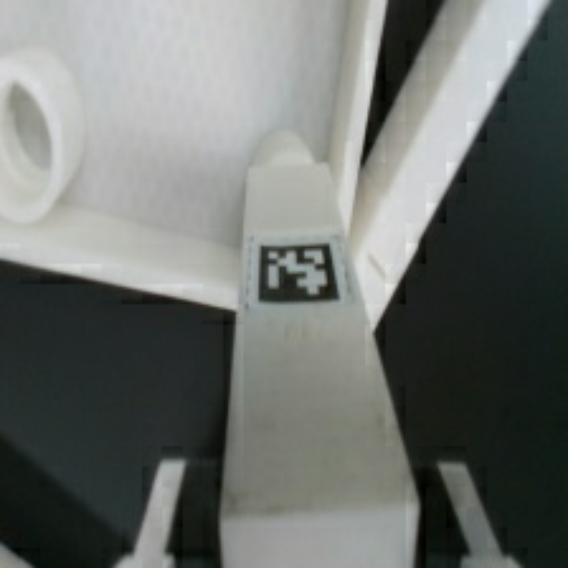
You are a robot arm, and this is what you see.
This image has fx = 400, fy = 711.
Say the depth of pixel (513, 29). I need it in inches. Around 6.2 inches
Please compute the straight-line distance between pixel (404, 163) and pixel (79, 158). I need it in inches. Around 5.4 inches
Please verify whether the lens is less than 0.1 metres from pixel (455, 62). No
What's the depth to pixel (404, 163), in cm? Around 16.4 centimetres
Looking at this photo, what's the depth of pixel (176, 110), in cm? Around 17.4 centimetres
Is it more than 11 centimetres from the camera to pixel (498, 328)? Yes
